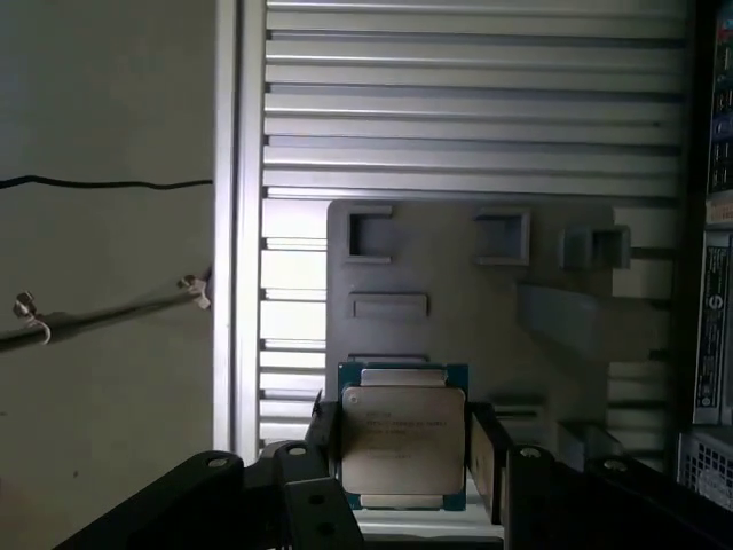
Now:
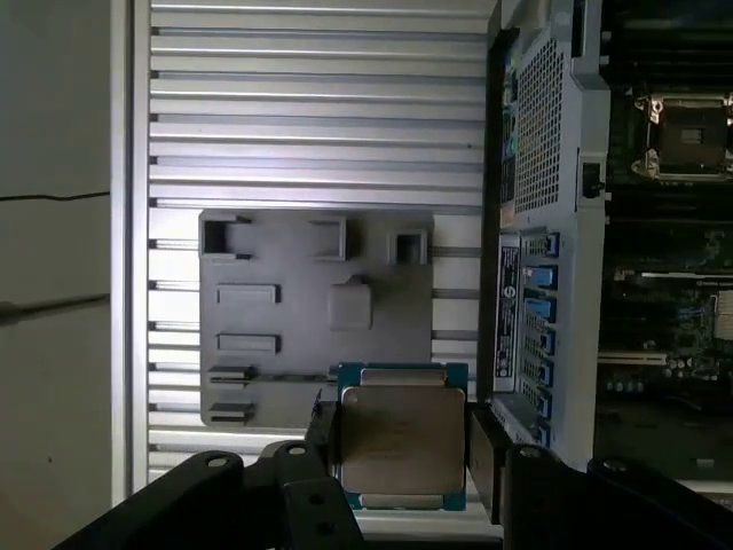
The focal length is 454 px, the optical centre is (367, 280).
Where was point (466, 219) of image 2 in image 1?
[653, 213]
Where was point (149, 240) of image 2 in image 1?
[261, 239]
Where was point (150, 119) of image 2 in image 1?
[264, 90]
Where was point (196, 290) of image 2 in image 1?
[322, 300]
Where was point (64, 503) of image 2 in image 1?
[88, 523]
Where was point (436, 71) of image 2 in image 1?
[620, 32]
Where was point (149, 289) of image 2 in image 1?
[260, 299]
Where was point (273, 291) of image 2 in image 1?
[423, 302]
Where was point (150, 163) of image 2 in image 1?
[264, 144]
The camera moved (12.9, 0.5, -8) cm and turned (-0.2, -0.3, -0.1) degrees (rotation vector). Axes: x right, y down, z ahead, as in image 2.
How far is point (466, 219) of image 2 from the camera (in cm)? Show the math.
Same point in image 1: (653, 213)
Lens distortion: small
Corrected for the turn = (653, 213) rotated by (0.2, 0.3, 0.1) degrees = (657, 212)
Disparity in x = 657 - 466 = 191 px
Pixels from centre = 657 - 367 = 290 px
Depth = (focal length * move right - pixels from centre * move ahead) / disparity = (454 * 12.9 - 290 * (-8)) / 191 = (5856.6 - (-2320)) / 191 = 8176.6 / 191 = 42.8 cm
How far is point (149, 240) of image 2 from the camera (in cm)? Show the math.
Same point in image 1: (261, 239)
Lens distortion: small
Corrected for the turn = (261, 239) rotated by (0.2, 0.3, 0.1) degrees = (264, 237)
Disparity in x = 264 - 149 = 115 px
Pixels from centre = 264 - 367 = -103 px
Depth = (focal length * move right - pixels from centre * move ahead) / disparity = (454 * 12.9 - (-103) * (-8)) / 115 = (5856.6 - 824) / 115 = 5032.6 / 115 = 43.8 cm
